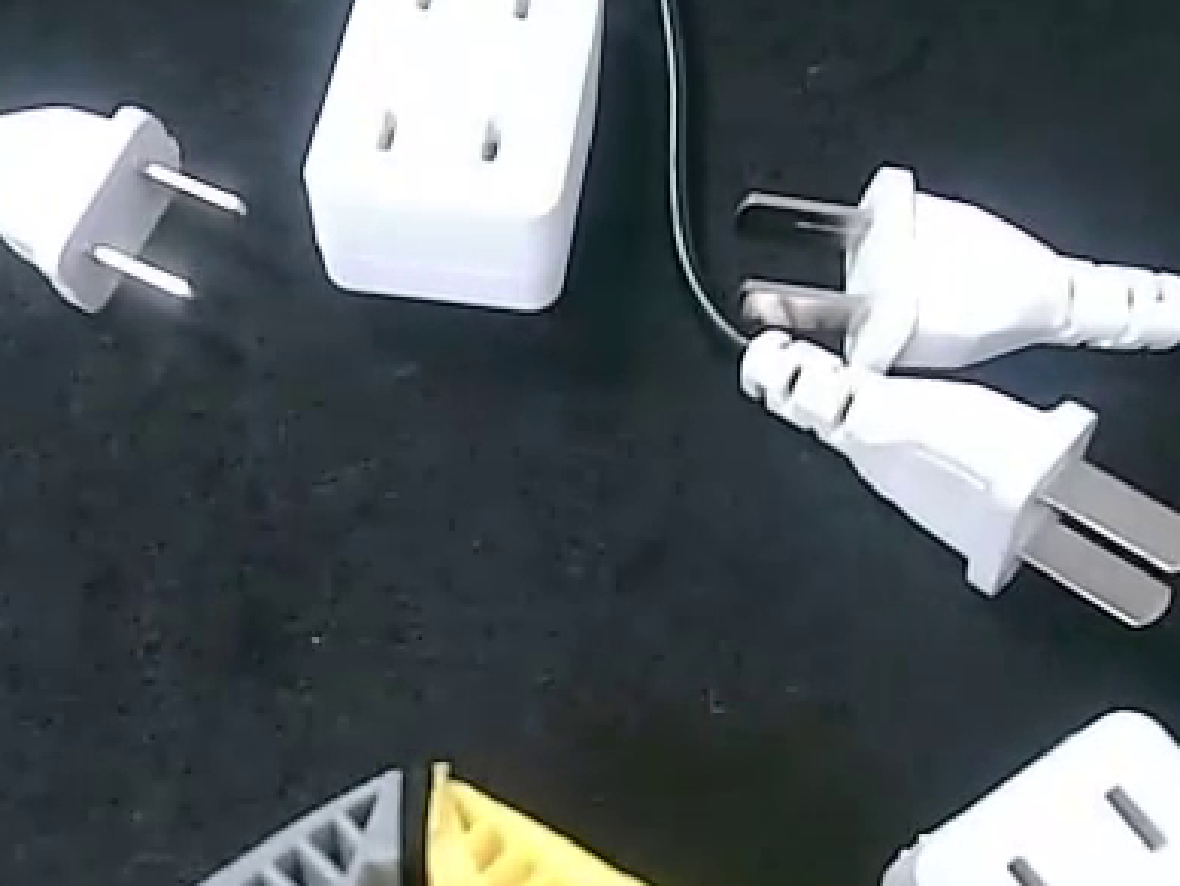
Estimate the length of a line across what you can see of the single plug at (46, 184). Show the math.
True span ≈ 1.9 cm
Edge pixels: (2, 238), (103, 116)
Span in pixels = sqrt((103 - 2)^2 + (238 - 116)^2) = 158 px
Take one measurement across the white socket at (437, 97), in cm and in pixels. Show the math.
True span ≈ 3.0 cm
Edge pixels: (329, 84), (591, 117)
Span in pixels = sqrt((591 - 329)^2 + (117 - 84)^2) = 264 px
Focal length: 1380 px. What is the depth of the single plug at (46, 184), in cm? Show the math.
Depth = focal length * true span / span in pixels = 1380 * 1.9 / 158 = 16.6 cm
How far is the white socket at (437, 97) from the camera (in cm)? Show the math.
Depth = focal length * true span / span in pixels = 1380 * 3.0 / 264 = 15.7 cm
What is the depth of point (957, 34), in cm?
18.0
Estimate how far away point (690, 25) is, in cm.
18.3
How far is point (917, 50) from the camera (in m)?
0.180
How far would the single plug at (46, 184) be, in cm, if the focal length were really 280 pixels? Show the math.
Depth = focal length * true span / span in pixels = 280 * 1.9 / 158 = 3.4 cm
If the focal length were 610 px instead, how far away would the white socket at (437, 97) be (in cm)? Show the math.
Depth = focal length * true span / span in pixels = 610 * 3.0 / 264 = 6.9 cm
